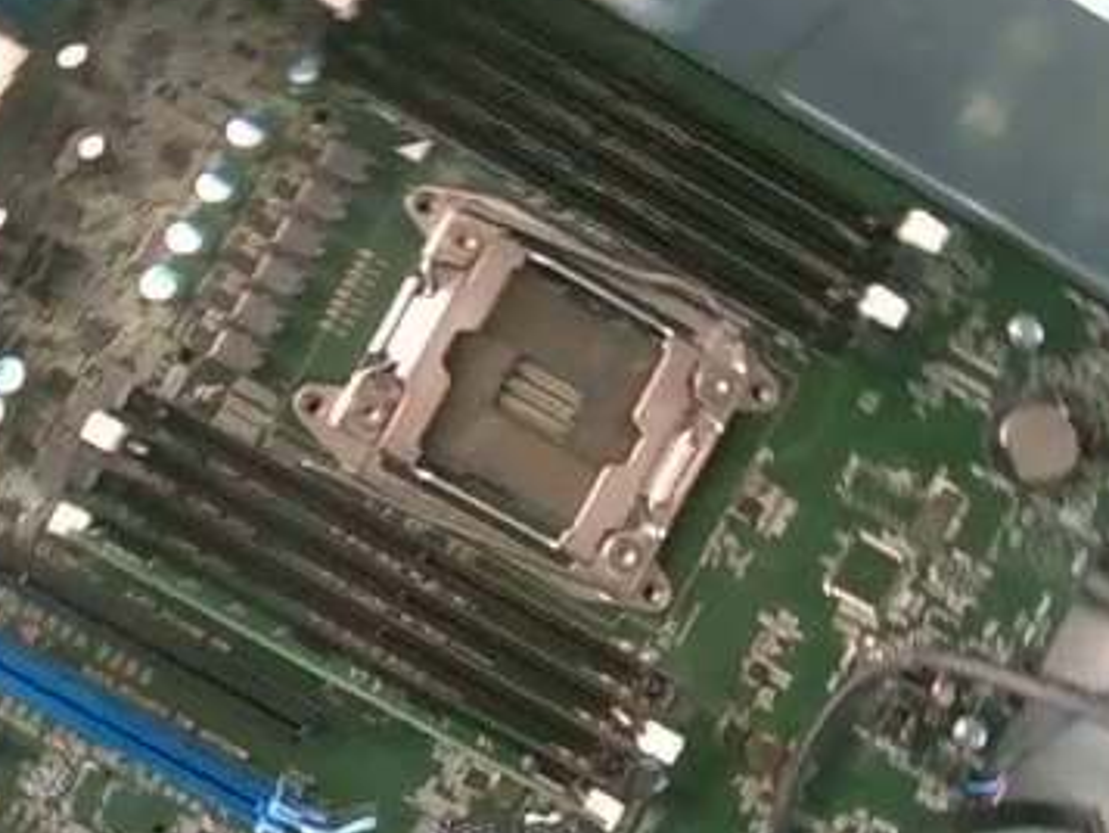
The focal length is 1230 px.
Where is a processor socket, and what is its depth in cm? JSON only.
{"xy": [545, 396], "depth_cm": 30.0}
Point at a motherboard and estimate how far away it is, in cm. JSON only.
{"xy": [427, 421], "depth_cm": 29.1}
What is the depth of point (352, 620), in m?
0.293
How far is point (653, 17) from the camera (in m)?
0.294
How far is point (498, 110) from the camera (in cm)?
29.9
